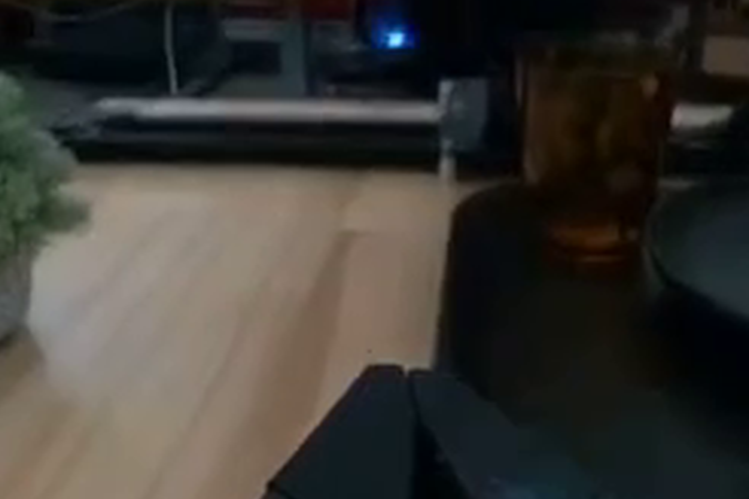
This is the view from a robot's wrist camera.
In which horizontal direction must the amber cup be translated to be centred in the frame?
Left.
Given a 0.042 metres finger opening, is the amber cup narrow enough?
No.
